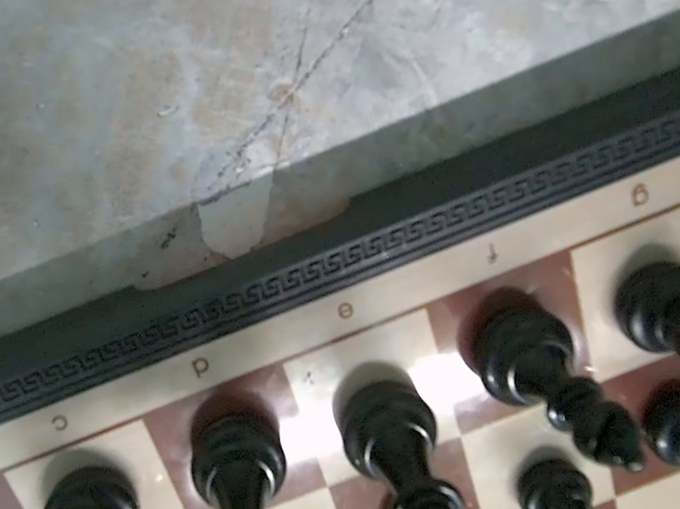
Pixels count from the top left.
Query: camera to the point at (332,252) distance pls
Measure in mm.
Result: About 111 mm
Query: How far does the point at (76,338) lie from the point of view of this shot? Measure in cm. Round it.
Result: About 11 cm
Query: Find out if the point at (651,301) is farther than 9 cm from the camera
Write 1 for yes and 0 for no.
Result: 1
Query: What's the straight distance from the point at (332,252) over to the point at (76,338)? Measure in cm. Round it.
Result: About 5 cm
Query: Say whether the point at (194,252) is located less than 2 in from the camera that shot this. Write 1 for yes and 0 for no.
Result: 0
